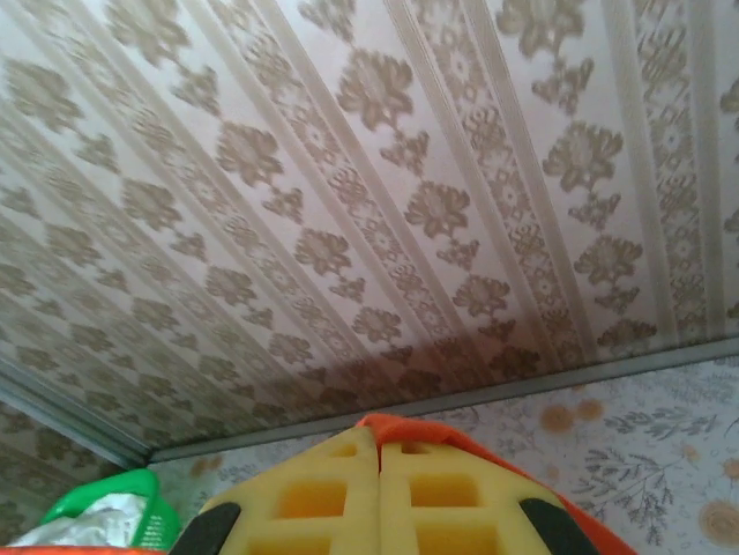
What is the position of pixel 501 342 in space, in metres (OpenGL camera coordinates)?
(0.168, -0.086, -0.589)

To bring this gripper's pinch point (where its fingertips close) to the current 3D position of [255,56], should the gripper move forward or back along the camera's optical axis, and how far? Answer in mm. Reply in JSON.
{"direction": "forward", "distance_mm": 281}

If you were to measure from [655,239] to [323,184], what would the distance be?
34.3 centimetres

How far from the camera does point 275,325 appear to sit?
0.613 m

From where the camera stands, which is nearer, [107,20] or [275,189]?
[107,20]

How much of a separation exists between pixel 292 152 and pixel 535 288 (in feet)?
1.012

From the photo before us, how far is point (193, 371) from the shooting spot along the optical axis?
71.4 centimetres

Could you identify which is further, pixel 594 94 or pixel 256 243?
pixel 256 243

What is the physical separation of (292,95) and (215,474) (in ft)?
2.151

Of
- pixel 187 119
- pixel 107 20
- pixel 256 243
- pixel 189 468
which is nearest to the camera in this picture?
pixel 107 20

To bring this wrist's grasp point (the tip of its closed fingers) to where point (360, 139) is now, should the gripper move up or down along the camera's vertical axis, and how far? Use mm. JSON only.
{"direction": "up", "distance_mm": 163}

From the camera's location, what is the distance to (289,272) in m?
0.542

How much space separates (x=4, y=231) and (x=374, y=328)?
47.2 cm

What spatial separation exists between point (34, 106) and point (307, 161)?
266 millimetres

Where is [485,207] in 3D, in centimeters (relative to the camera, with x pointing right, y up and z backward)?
(11.3, 7.0, -45.3)

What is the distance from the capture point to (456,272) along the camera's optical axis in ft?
1.690

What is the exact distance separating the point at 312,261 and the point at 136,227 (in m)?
0.206

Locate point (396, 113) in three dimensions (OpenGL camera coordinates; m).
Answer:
(0.021, 0.144, -0.397)

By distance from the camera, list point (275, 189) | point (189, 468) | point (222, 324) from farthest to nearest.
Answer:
1. point (189, 468)
2. point (222, 324)
3. point (275, 189)

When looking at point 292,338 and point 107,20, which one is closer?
point 107,20

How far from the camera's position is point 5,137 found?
451mm

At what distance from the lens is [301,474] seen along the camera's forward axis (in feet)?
0.233

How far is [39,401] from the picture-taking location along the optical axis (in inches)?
31.03

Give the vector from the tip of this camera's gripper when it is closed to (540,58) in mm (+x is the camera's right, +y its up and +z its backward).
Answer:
(132, 209, -261)

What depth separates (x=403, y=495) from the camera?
0.065 m

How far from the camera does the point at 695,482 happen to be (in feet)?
1.452

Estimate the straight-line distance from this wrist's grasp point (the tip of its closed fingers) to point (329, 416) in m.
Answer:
0.702
